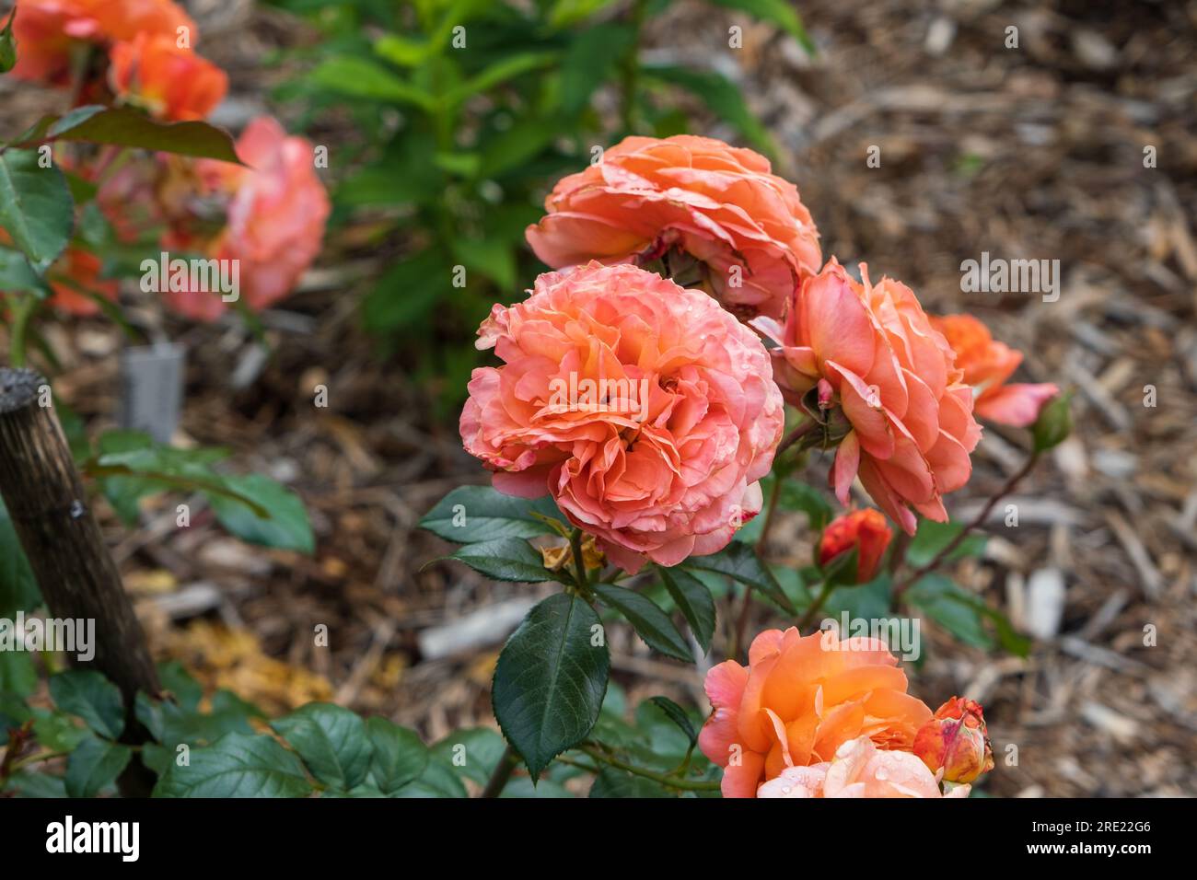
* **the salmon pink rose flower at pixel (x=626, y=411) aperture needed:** 8 cm
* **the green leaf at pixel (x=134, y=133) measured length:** 6 cm
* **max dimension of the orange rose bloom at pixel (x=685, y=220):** 8 cm
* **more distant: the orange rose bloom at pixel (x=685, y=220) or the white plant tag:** the white plant tag
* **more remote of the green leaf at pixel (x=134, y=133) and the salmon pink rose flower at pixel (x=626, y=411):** the green leaf
